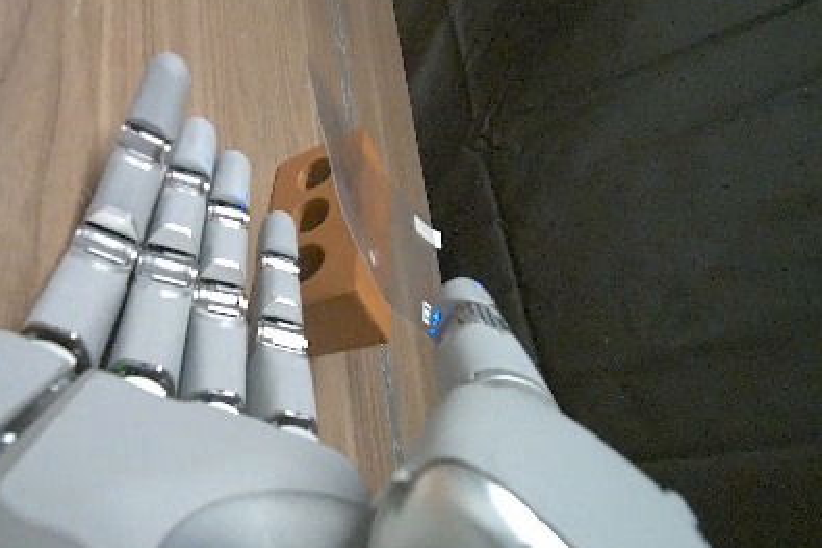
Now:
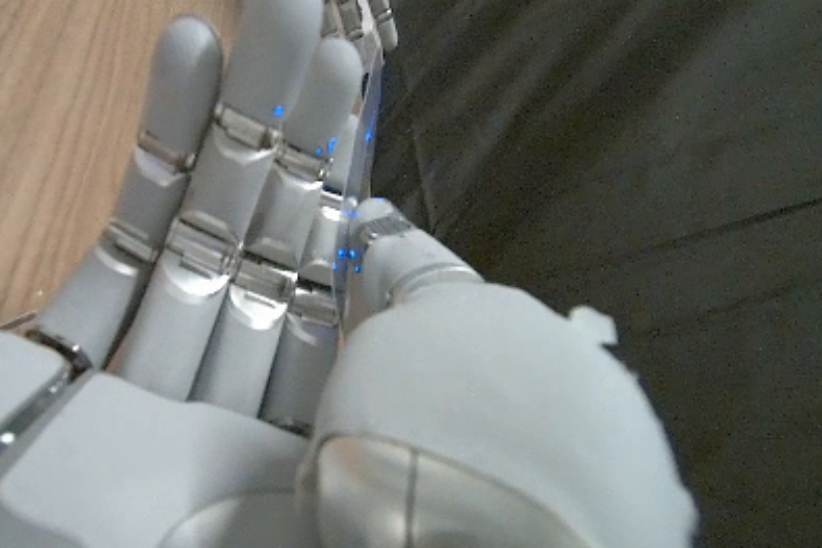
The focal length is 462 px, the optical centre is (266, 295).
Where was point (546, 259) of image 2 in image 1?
[583, 78]
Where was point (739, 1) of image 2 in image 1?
out of view
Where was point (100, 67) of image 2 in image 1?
out of view
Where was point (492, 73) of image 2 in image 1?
out of view
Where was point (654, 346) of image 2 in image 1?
[684, 151]
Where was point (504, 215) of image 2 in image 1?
[540, 37]
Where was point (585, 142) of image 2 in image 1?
out of view
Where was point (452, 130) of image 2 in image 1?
out of view
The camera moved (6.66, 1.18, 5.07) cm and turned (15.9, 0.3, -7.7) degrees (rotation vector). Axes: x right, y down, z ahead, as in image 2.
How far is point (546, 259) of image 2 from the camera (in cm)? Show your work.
In image 1: (583, 78)
Lens distortion: small, but non-square pixels can throw off triangulation
Estimated depth ≈ 54.7 cm
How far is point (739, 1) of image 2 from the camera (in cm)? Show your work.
In image 1: out of view, so can't triangulate
Estimated depth ≈ 55.8 cm
